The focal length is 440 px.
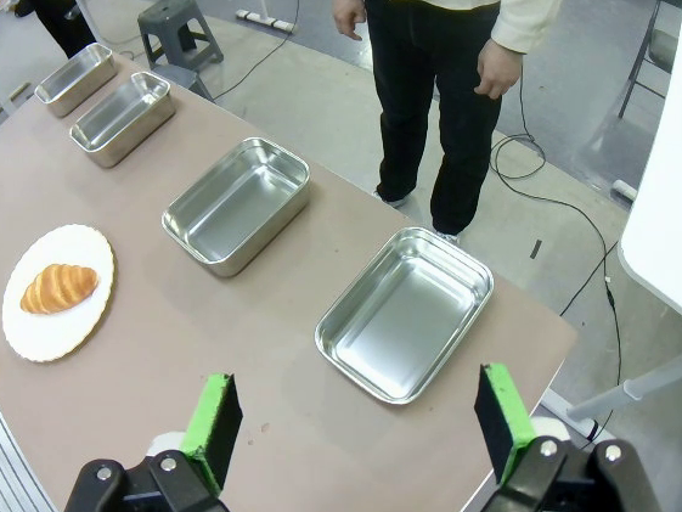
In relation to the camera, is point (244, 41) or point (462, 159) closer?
point (462, 159)

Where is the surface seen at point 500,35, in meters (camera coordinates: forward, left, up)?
(0.688, -0.287, 0.396)

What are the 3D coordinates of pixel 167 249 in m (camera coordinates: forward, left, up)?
(0.578, 0.241, 0.009)

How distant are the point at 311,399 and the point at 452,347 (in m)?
0.163

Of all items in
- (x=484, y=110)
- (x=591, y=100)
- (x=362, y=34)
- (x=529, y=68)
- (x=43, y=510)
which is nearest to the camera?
(x=43, y=510)

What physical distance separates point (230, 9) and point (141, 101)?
2320 mm

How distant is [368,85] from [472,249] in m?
1.017

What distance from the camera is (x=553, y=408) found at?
1174 mm

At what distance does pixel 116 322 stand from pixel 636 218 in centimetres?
74.7

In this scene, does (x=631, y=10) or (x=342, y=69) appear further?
(x=631, y=10)

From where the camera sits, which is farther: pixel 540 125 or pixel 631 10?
pixel 631 10

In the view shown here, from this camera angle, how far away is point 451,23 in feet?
2.500

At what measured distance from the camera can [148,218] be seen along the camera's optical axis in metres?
0.608

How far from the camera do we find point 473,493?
1.309 feet

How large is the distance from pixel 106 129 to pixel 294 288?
50.4 cm

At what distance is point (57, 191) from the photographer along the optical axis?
663mm

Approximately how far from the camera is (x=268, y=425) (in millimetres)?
454

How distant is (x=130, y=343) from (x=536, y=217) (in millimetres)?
1504

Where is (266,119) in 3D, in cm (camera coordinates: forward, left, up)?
(200.0, 35.0, 64.6)

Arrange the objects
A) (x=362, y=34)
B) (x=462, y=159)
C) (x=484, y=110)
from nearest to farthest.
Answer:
(x=484, y=110) → (x=462, y=159) → (x=362, y=34)

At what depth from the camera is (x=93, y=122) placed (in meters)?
0.692

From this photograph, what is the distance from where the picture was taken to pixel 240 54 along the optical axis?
2.308 m

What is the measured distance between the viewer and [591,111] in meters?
1.850
